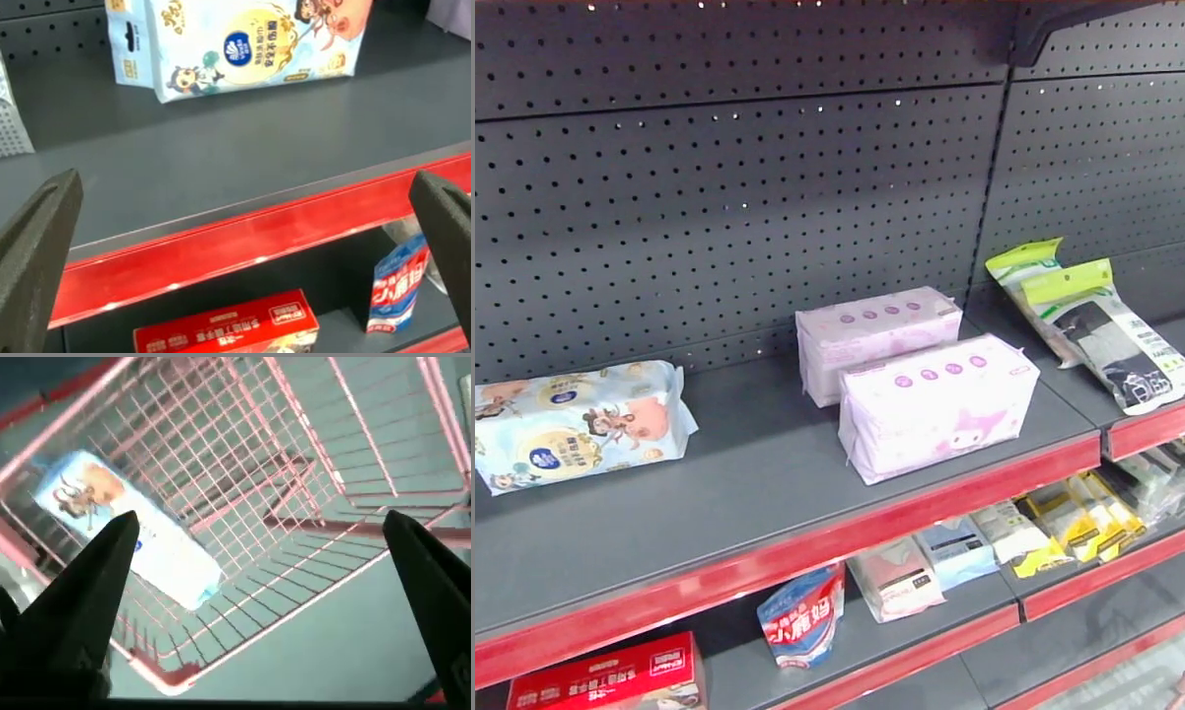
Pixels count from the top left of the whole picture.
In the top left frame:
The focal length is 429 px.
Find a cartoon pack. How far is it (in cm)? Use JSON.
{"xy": [243, 25], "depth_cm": 37.4}
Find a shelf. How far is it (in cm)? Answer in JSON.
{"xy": [323, 129], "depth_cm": 37.7}
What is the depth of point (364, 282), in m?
0.758
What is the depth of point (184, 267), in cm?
30.1
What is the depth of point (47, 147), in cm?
36.9
